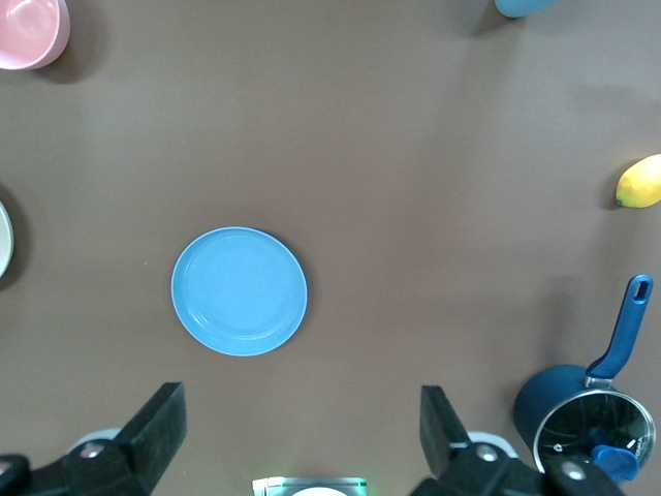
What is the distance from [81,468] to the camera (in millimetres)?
99

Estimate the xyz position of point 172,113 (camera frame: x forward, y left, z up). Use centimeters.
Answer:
(55.2, 22.3, 19.0)

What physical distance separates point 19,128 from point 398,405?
699 millimetres

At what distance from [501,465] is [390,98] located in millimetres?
520

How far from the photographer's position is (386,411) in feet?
2.14

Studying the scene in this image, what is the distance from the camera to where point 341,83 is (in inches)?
21.39

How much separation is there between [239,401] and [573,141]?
25.23 inches

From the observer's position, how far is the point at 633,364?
0.63 meters

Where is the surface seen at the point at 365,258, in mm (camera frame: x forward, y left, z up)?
(596, -47, -14)

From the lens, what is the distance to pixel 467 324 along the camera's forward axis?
61.8 centimetres

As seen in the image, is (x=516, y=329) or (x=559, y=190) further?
(x=516, y=329)

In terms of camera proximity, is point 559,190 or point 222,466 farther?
point 222,466

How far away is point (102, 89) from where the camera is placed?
1.792 feet

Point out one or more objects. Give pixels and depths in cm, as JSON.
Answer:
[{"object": "blue plate", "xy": [239, 290], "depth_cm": 60.1}]

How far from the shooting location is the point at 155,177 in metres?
0.57

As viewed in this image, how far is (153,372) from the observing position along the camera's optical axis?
2.093 ft

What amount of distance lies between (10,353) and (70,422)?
14.6cm
